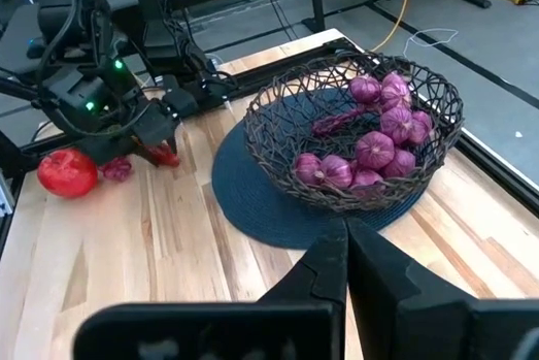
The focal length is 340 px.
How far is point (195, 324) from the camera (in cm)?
3.5
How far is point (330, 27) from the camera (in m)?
2.88
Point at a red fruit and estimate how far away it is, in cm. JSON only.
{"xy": [67, 174], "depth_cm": 53.3}
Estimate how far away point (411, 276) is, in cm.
6.6
